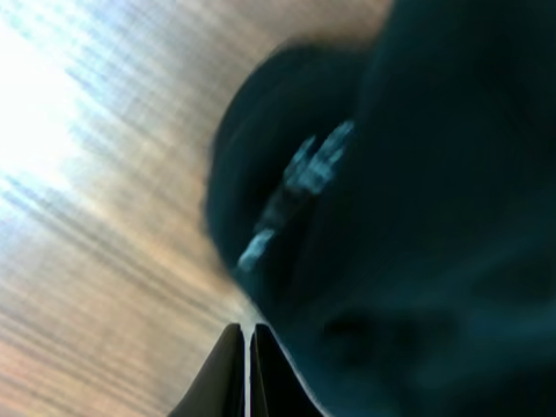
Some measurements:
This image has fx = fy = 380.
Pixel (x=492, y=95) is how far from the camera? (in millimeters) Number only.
83

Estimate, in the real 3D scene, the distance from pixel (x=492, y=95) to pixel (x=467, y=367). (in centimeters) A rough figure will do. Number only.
8

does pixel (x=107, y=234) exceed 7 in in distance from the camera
No.

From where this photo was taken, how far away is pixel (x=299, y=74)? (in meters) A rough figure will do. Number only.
0.08

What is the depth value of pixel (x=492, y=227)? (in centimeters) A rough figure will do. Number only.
10

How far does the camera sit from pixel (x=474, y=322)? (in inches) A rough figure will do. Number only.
4

